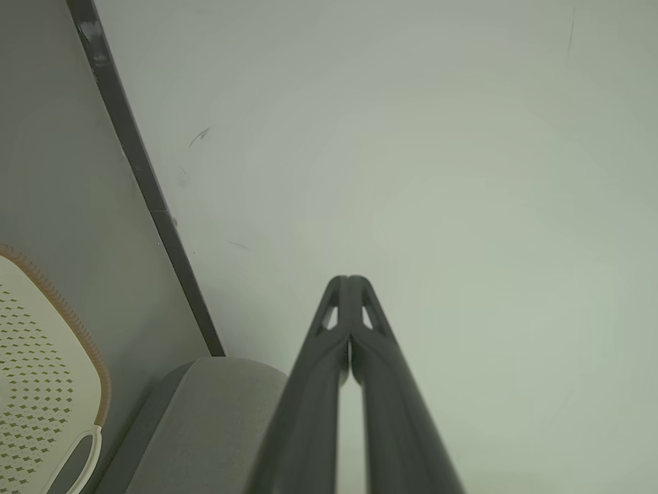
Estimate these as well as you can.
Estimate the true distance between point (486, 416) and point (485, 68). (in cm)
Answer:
approximately 96.6 cm
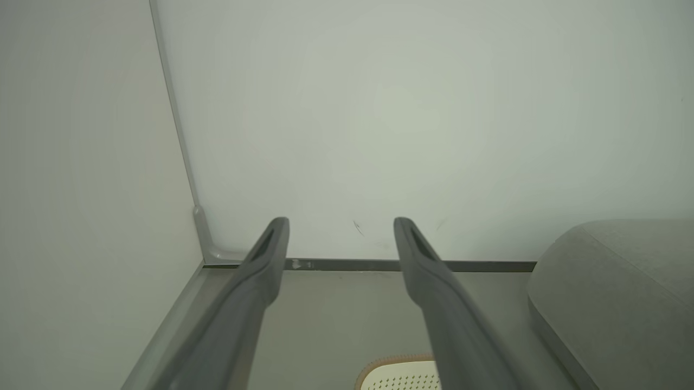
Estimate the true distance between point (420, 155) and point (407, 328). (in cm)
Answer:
approximately 49.8 cm
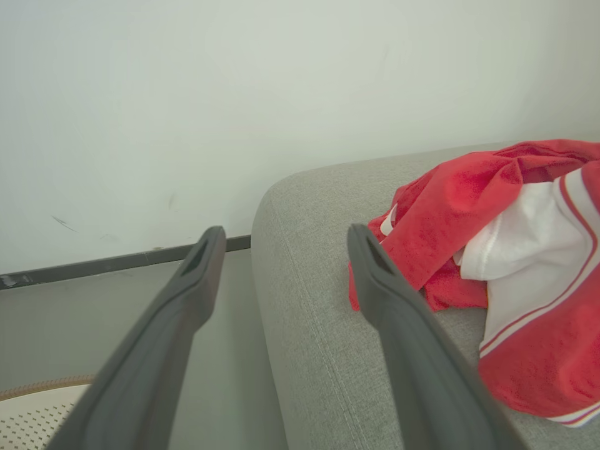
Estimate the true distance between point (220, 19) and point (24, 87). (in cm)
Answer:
approximately 40.8 cm
